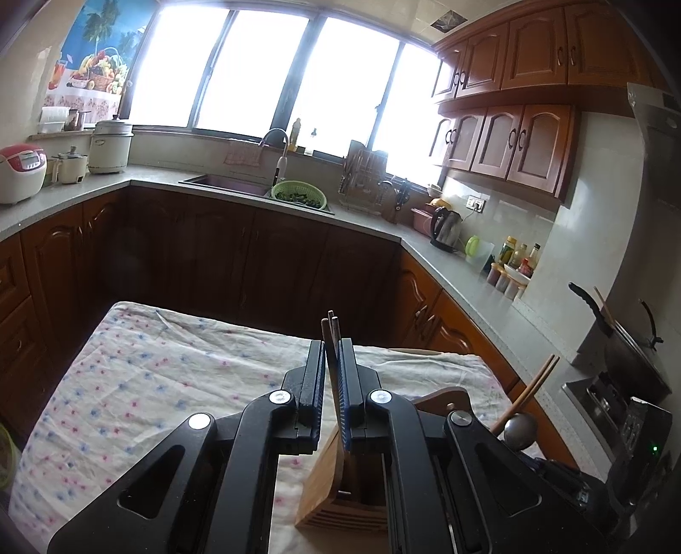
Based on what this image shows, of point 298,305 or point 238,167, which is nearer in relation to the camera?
point 298,305

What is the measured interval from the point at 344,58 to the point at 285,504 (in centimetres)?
224.4

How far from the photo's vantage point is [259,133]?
64.49 inches

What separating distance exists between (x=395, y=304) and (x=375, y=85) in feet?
5.253

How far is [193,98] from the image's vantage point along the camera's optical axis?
4.666 feet

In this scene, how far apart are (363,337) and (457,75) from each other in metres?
1.731

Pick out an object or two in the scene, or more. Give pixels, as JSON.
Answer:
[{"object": "pan", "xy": [630, 354]}, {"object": "grey counter", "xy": [460, 277]}]

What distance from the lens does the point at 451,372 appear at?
1.536 ft

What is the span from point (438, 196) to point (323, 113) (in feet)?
3.435

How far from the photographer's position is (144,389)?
10.00 inches

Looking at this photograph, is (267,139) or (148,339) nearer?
(148,339)

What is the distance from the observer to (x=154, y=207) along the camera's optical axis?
106.3 cm

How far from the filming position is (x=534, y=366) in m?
0.479

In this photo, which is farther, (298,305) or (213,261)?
(298,305)

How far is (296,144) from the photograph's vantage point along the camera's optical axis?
1544 mm

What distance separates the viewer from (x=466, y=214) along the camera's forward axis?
61.44 inches

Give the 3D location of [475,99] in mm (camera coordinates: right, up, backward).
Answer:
(807, 981, -1012)

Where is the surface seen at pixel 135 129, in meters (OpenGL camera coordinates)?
(-1.443, 1.129, -1.333)
